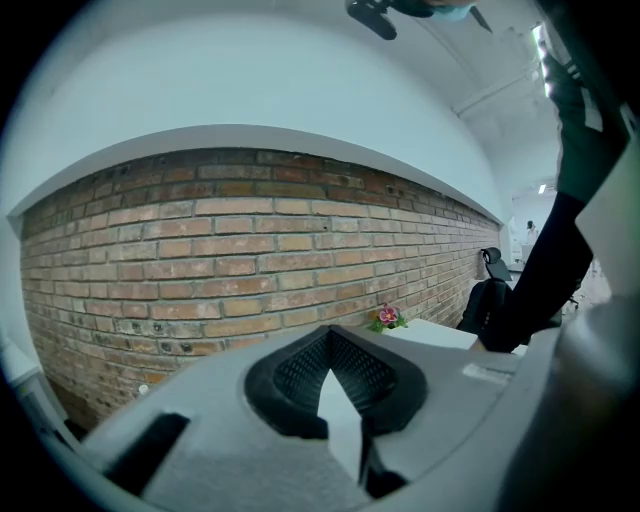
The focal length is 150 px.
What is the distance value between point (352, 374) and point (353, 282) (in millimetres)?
457

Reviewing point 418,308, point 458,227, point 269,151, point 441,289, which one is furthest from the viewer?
point 458,227

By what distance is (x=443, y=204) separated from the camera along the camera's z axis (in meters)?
0.824

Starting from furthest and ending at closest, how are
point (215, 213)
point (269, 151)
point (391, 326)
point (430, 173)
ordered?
point (430, 173) > point (391, 326) > point (269, 151) > point (215, 213)

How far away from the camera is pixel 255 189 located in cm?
41.9

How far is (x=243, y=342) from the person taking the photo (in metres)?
0.378

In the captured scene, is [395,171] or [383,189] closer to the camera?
[395,171]

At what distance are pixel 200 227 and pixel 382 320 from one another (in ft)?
2.118

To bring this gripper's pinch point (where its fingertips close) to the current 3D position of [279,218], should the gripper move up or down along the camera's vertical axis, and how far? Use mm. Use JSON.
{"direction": "up", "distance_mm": 163}

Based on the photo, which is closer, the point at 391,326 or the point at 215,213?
the point at 215,213

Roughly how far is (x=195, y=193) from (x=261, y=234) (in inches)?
9.51

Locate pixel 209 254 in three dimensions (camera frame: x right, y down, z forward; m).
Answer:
(-0.316, 0.001, 0.364)

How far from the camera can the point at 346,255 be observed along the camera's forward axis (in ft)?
1.714

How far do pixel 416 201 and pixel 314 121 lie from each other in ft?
2.079

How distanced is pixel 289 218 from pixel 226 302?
1.018 ft

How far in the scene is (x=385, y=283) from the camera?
1.912ft

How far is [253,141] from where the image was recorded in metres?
0.347

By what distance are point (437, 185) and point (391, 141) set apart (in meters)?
0.405

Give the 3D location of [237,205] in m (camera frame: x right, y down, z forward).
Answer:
(-0.251, -0.144, 0.398)

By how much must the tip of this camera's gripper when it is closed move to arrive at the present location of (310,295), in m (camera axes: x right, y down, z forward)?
(-0.047, 0.077, 0.356)

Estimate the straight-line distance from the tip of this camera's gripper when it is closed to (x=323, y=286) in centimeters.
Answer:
37.7

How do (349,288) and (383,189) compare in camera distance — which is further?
(383,189)

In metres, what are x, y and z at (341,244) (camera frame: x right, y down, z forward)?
(0.064, -0.034, 0.518)

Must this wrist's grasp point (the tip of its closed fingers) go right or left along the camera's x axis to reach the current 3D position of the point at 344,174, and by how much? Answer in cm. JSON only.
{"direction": "right", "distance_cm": 7.5}

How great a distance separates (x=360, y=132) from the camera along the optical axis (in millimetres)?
406

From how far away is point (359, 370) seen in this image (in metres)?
0.074

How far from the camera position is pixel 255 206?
41.8 cm
